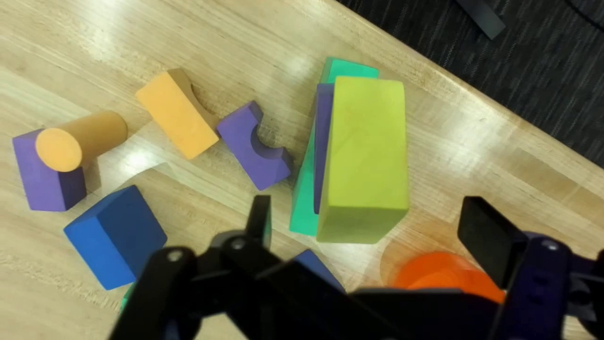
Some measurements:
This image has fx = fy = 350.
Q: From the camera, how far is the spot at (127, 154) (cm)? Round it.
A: 37
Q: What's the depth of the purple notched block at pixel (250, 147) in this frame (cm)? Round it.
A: 32
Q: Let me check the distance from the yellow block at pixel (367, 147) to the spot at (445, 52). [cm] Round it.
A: 128
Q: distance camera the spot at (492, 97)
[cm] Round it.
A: 132
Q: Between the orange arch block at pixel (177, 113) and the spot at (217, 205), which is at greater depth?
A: spot at (217, 205)
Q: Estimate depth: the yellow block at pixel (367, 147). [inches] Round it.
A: 7
